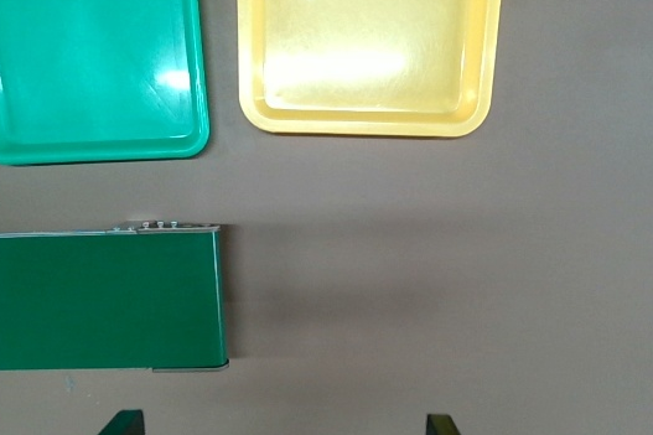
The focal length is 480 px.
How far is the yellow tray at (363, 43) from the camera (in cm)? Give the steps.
True span ≈ 26.5 cm
Edge pixels: (239, 43), (495, 43)
Span in pixels = 495 − 239 = 256 px
Depth = focal length × true span ÷ span in pixels = 480 × 26.5 ÷ 256 = 49.7 cm
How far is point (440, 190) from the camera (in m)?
0.547
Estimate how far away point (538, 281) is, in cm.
57.4
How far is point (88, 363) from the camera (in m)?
0.516
